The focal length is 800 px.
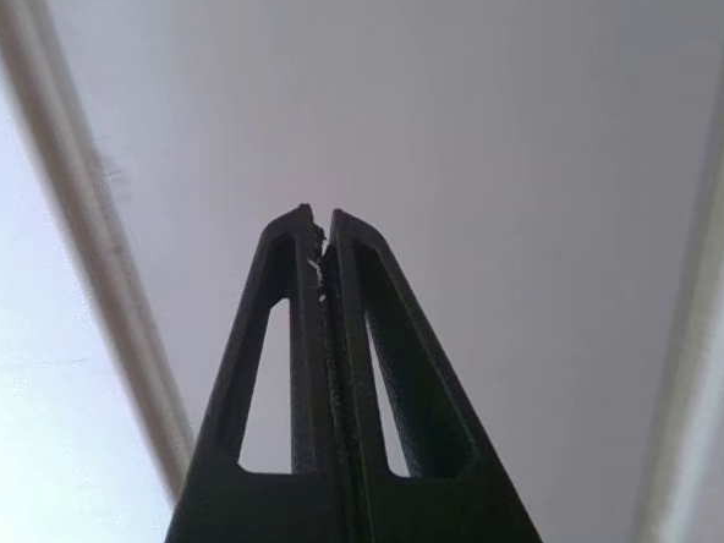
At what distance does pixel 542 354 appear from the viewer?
84.1cm

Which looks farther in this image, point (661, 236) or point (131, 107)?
point (661, 236)

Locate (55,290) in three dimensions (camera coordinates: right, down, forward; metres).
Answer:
(-0.288, 0.018, 0.718)

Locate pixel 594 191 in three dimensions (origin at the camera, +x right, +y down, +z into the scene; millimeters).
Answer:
(197, -69, 728)

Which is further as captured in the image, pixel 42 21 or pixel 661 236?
pixel 661 236

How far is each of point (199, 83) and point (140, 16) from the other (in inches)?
2.80

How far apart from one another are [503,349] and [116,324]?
1.274ft

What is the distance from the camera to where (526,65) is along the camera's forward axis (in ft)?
2.153

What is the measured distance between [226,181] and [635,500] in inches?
24.96

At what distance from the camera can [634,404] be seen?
894 mm

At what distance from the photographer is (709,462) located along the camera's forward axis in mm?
902

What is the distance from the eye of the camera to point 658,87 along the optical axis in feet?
2.217

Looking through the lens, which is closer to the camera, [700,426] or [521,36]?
[521,36]

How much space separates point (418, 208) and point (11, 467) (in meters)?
0.545

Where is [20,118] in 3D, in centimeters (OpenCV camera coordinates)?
(-28.1, -12.6, 62.5)

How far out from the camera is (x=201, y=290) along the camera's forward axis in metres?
0.767

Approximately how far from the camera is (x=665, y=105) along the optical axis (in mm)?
686

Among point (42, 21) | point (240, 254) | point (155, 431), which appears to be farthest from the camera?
point (155, 431)

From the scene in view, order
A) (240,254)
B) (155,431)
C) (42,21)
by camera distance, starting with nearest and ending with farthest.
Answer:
(42,21) < (240,254) < (155,431)

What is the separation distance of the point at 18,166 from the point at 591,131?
48.0 cm

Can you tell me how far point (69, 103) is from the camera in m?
0.646

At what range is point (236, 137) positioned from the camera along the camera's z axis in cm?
67.5

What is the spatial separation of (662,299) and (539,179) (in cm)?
19.1
